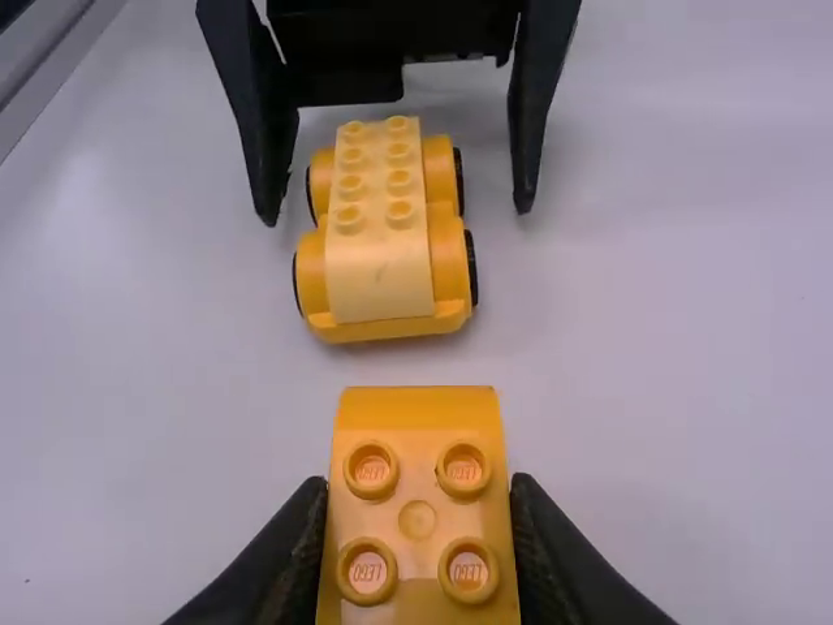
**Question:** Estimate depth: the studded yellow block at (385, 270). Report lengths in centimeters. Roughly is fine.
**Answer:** 15

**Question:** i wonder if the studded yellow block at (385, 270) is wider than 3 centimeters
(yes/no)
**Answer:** yes

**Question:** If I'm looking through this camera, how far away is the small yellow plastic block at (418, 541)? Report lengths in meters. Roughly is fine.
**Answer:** 0.09

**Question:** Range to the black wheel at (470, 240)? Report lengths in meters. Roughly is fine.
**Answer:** 0.17

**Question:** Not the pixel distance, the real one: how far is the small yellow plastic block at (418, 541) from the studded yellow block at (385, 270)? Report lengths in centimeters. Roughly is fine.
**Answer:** 9

